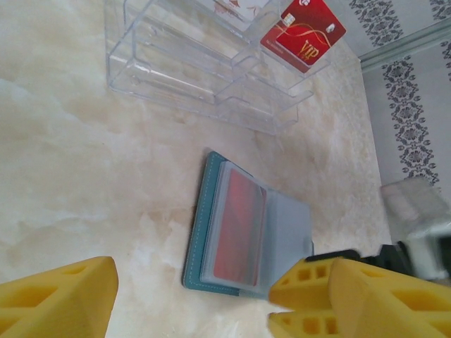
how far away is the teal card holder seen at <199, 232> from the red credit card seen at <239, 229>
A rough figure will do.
0.04m
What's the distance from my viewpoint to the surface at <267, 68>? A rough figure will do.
0.34m
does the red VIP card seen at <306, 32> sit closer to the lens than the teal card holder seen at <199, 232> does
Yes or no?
no
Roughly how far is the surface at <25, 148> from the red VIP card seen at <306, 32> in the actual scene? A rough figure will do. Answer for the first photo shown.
0.23m
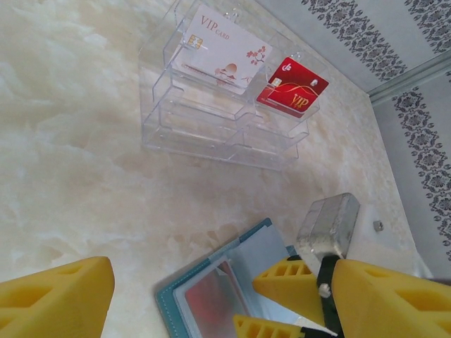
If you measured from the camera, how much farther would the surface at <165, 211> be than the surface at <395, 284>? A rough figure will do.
0.17m
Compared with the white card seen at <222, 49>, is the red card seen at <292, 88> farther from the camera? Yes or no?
yes
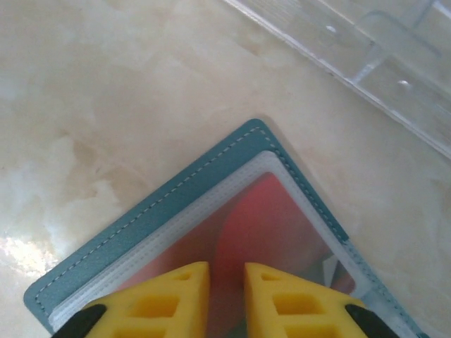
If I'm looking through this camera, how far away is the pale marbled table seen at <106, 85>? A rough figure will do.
0.10m
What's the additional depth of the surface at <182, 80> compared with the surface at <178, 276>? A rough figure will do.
0.03m
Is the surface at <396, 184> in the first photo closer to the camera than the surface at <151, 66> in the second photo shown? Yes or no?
yes
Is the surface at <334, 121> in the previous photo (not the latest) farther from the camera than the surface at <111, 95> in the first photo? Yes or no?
yes
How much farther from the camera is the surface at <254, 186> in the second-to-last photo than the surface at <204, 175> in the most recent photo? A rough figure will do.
0.22m
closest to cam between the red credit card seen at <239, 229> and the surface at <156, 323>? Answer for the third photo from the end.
the surface at <156, 323>
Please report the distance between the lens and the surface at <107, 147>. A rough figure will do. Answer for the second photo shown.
0.22m
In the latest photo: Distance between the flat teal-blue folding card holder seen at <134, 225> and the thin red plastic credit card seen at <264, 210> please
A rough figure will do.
0.05m
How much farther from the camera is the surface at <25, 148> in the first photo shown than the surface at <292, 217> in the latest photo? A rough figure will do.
0.03m
